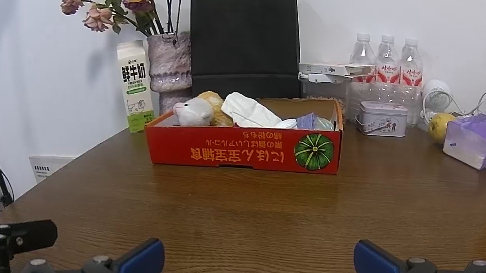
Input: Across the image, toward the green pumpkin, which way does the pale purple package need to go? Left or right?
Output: left
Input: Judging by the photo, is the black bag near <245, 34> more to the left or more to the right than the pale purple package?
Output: left
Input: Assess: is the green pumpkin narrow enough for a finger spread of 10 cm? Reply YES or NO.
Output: YES.
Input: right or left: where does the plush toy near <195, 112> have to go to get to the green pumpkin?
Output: right
